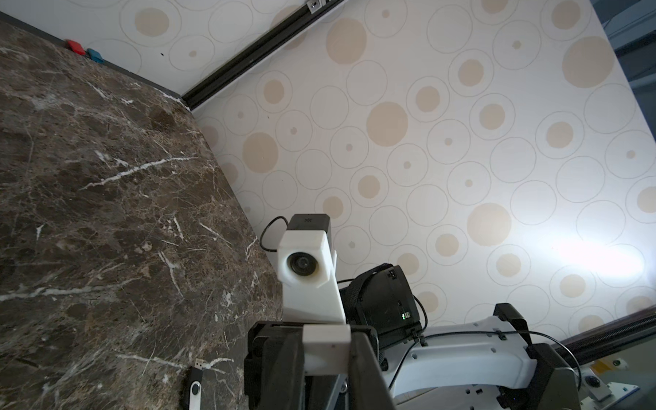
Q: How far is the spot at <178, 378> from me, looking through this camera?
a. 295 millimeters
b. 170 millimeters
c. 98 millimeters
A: a
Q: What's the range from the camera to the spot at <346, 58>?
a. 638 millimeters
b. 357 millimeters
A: a
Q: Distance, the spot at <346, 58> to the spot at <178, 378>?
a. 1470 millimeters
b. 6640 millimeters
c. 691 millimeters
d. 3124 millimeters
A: c
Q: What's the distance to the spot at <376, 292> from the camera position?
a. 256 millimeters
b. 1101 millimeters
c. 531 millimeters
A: a
